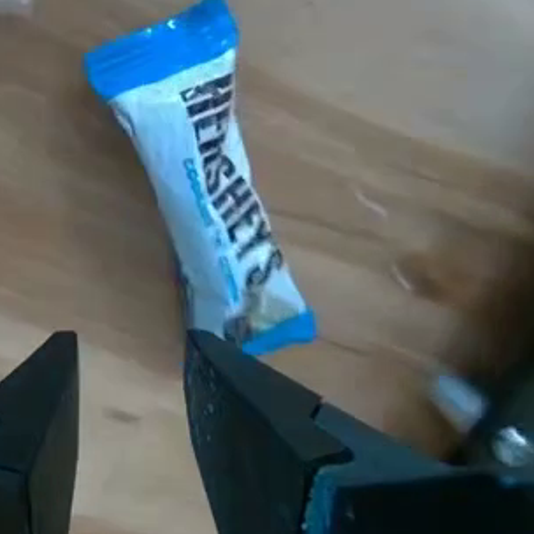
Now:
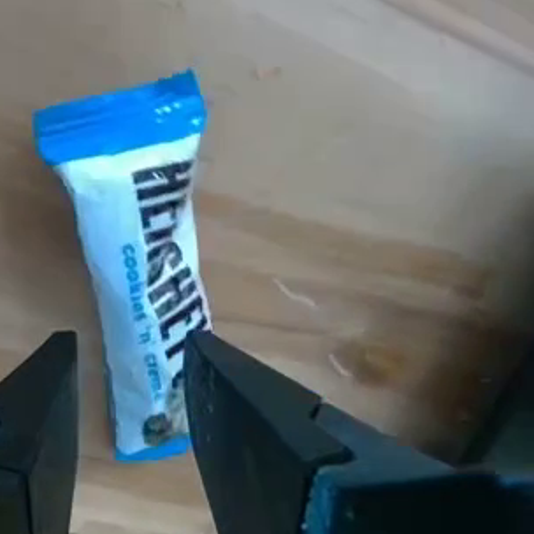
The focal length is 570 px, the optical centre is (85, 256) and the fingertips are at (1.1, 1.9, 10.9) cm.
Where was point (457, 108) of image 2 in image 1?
out of view
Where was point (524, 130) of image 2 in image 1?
out of view
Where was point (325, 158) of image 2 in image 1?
[408, 66]
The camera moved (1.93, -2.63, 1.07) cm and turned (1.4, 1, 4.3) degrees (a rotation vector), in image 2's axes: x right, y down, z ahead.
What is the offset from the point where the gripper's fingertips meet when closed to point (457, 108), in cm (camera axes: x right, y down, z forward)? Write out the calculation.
In image 1: out of view, so can't triangulate
Depth ≈ 13.2 cm
Right of the camera = (x - centre x) × depth / focal length = (457 - 85) × 13.2 / 570 = 8.6 cm
Down from the camera = (y - centre y) × depth / focal length = (108 - 256) × 13.2 / 570 = -3.4 cm
Offset = (right, down, depth) - fingertips = (8.6, -3.4, 13.2) - (1.1, 1.9, 10.9) = (7.5, -5.3, 2.3) cm
Would closing now pinch that exact spot? no
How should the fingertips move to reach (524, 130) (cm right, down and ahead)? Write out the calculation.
In image 1: out of view, so can't triangulate
Depth ≈ 13.6 cm
Right of the camera = (x - centre x) × depth / focal length = (524 - 85) × 13.6 / 570 = 10.5 cm
Down from the camera = (y - centre y) × depth / focal length = (130 - 256) × 13.6 / 570 = -3.0 cm
Offset = (right, down, depth) - fingertips = (10.5, -3.0, 13.6) - (1.1, 1.9, 10.9) = (9.4, -4.9, 2.7) cm
Would closing now pinch that exact spot? no
